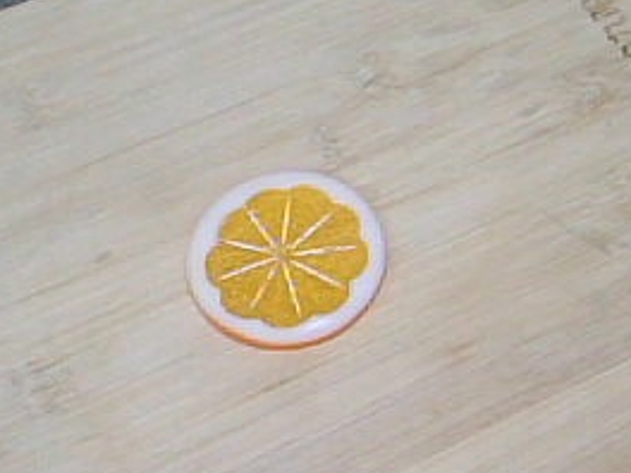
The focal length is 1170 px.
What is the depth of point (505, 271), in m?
0.336
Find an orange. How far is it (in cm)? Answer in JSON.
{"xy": [285, 259], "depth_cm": 33.5}
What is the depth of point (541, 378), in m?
0.319
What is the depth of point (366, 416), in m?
0.314
